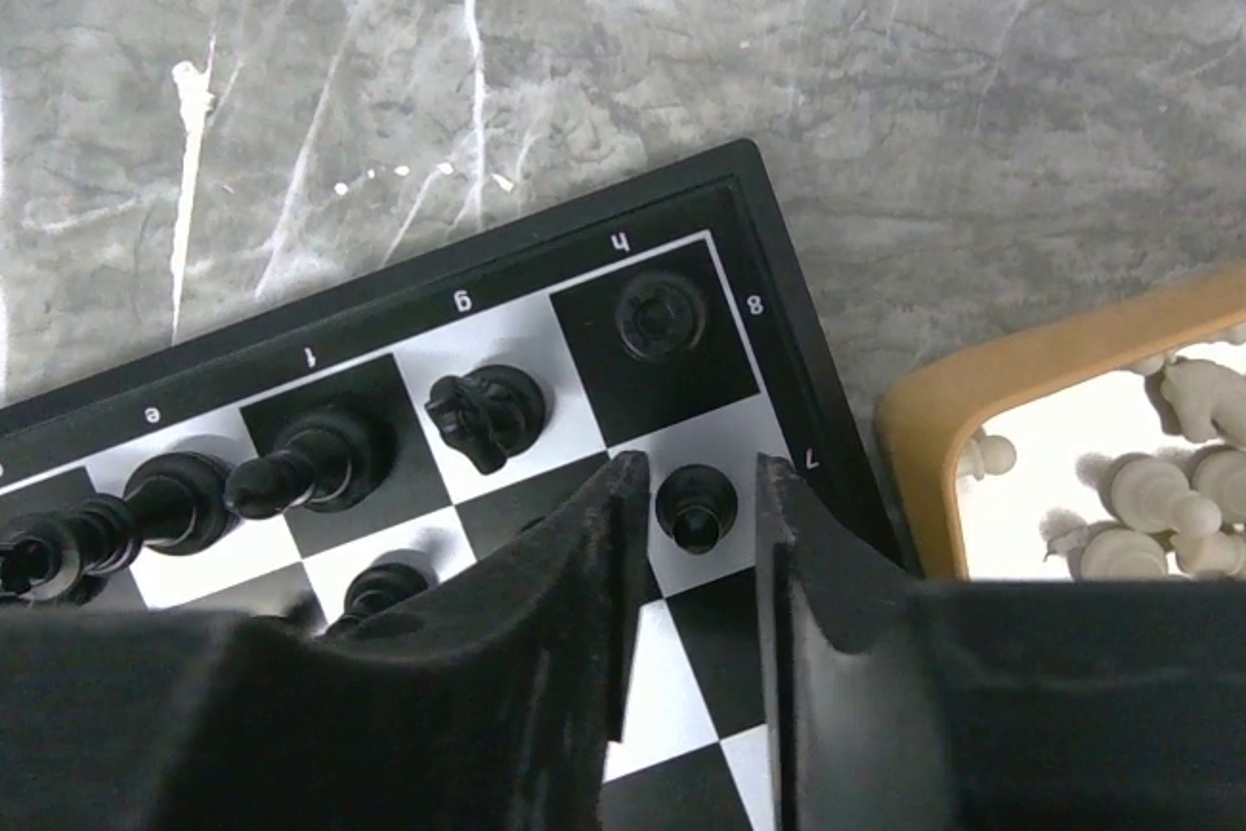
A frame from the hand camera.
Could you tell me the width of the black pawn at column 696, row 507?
about 1.6 centimeters
